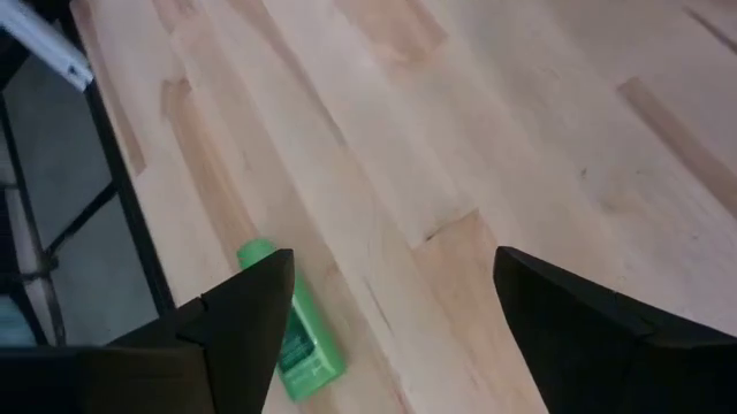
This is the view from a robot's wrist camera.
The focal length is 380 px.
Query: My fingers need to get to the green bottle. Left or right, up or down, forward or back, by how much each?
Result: Left by 1.6 inches, down by 4.0 inches, forward by 2.7 inches
